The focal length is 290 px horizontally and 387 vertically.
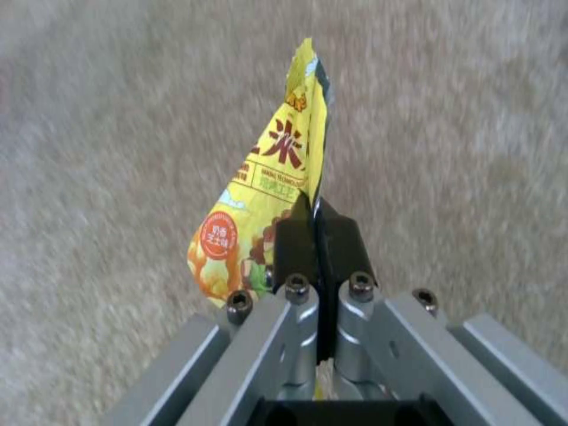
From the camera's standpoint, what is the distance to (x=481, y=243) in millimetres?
149

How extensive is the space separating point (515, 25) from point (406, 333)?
19.3 centimetres

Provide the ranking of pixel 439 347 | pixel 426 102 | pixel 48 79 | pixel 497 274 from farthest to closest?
1. pixel 48 79
2. pixel 426 102
3. pixel 497 274
4. pixel 439 347

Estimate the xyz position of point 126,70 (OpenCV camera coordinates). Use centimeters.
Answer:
(-15.6, -10.6, 28.1)

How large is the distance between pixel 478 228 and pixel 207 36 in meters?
0.24

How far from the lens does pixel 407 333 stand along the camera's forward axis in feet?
0.23

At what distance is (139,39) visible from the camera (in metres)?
0.29

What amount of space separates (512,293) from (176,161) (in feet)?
0.73

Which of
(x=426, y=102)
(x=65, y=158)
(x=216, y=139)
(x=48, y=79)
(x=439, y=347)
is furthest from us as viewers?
(x=48, y=79)

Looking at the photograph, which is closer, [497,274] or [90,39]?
[497,274]

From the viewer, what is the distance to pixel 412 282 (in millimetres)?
153

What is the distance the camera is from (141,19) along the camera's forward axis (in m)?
0.30

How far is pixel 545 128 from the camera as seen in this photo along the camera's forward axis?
156 mm

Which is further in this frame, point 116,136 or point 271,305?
point 116,136

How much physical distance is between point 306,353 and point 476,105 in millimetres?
158

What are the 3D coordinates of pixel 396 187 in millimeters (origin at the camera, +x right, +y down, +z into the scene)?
(67, -11, 171)

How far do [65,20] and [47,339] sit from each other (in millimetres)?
301

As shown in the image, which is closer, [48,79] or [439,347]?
[439,347]

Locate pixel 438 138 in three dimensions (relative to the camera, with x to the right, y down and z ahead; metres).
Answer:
(0.093, -0.034, 0.172)

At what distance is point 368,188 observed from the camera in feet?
0.57

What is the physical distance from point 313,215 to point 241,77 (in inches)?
5.73

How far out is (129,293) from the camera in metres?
0.20

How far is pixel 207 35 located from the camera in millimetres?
263
